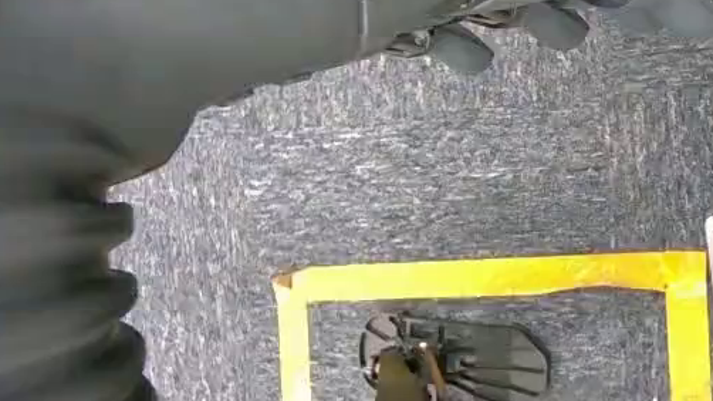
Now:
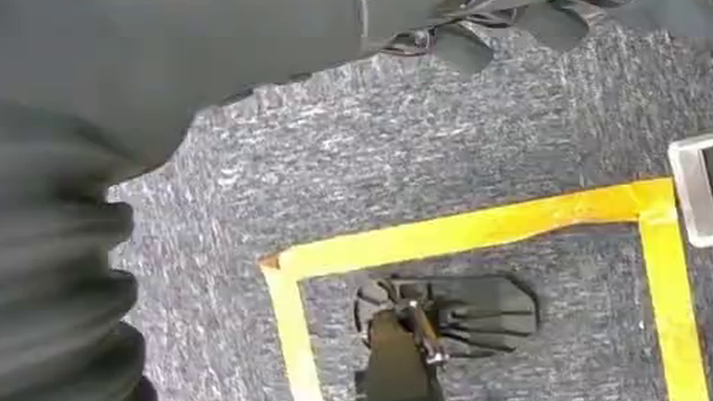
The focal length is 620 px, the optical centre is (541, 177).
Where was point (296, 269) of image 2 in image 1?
[308, 291]
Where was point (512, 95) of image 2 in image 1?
[552, 147]
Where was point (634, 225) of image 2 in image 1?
[660, 295]
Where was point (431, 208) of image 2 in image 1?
[454, 248]
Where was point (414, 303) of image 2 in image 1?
[423, 344]
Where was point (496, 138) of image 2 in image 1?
[531, 187]
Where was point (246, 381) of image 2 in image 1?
[238, 399]
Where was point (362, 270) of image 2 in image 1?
[375, 302]
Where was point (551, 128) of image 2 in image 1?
[588, 185]
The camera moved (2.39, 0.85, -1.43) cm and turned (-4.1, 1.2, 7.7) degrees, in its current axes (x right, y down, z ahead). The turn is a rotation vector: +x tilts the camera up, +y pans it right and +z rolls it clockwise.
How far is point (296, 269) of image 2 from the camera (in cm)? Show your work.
Match in image 1: (308, 291)
Lens distortion: small
With the camera's turn undone = (308, 291) rotated by (4.1, -1.2, -7.7) degrees = (310, 277)
Disparity in x = 310 - 296 = 14 px
Pixels from centre = 310 - 541 = -231 px
Depth = (focal length * move right - pixels from centre * move ahead) / disparity = (620 * 2.39 - (-231) * (-1.43)) / 14 = (1481.8 - 330.33) / 14 = 1151.47 / 14 = 82.2 cm
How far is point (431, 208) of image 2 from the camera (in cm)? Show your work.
Match in image 1: (454, 248)
Lens distortion: small
With the camera's turn undone = (454, 248) rotated by (4.1, -1.2, -7.7) degrees = (449, 215)
Disparity in x = 449 - 431 = 18 px
Pixels from centre = 449 - 541 = -92 px
Depth = (focal length * move right - pixels from centre * move ahead) / disparity = (620 * 2.39 - (-92) * (-1.43)) / 18 = (1481.8 - 131.56) / 18 = 1350.24 / 18 = 75.0 cm
